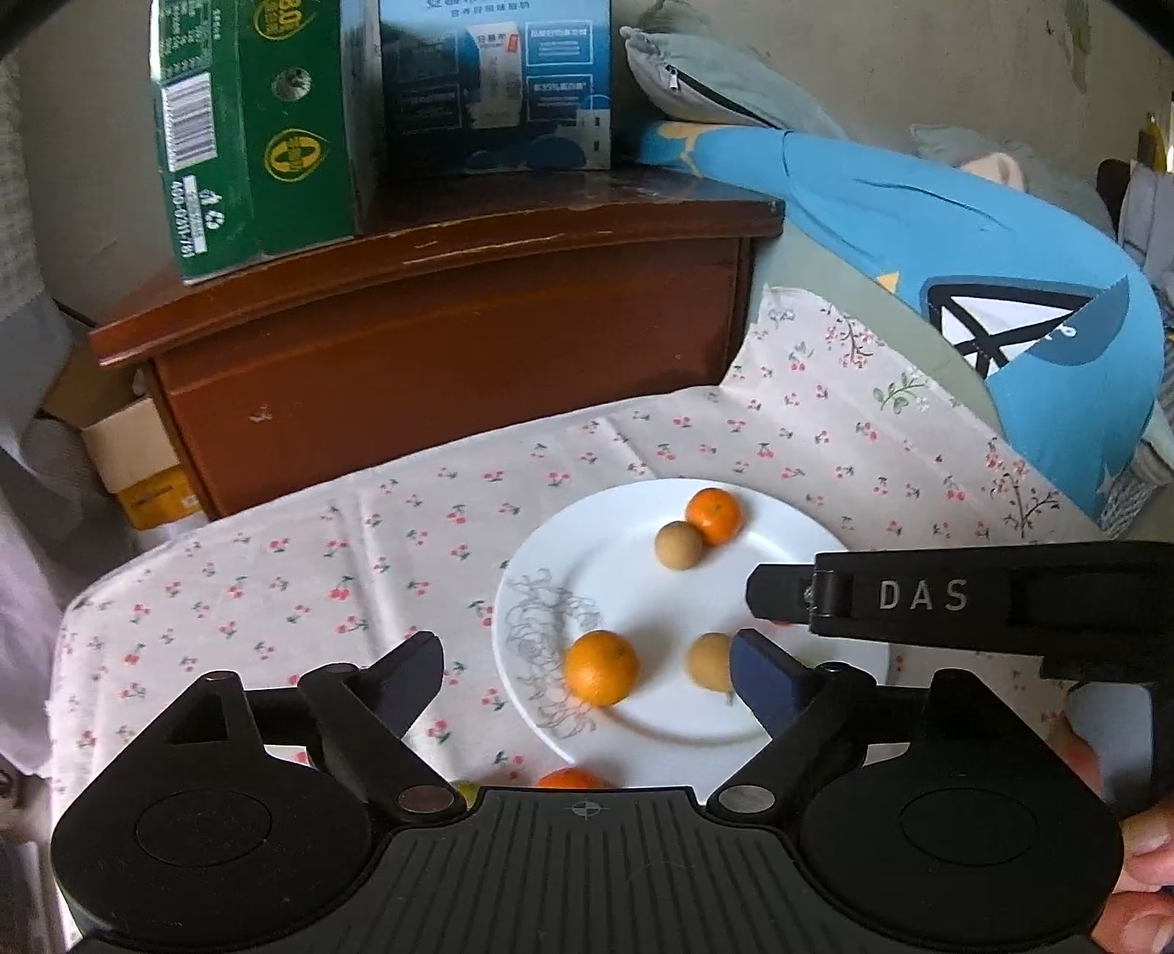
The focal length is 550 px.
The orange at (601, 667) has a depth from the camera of 9 inches.
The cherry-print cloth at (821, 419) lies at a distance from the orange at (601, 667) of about 11 inches.
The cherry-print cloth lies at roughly 15 inches from the camera.
